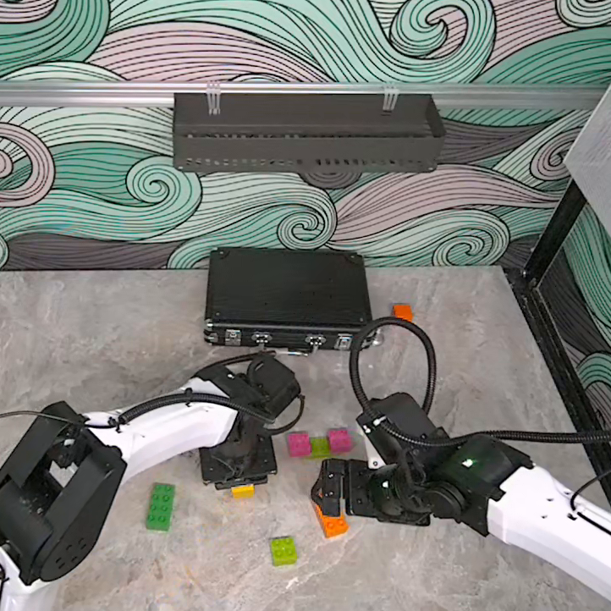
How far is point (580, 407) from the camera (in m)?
1.08
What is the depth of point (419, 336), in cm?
74.4
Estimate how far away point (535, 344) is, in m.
1.13
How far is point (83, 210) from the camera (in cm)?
118.6
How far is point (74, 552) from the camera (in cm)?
51.5
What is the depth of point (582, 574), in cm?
49.9
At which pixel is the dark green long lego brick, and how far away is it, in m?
(162, 502), 0.910 m
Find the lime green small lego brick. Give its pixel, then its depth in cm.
(283, 550), 86.3 cm
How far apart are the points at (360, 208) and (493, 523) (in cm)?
74.2
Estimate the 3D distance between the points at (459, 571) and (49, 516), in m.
0.63
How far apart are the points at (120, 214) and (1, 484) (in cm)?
73.6
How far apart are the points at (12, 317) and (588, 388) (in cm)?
106.8
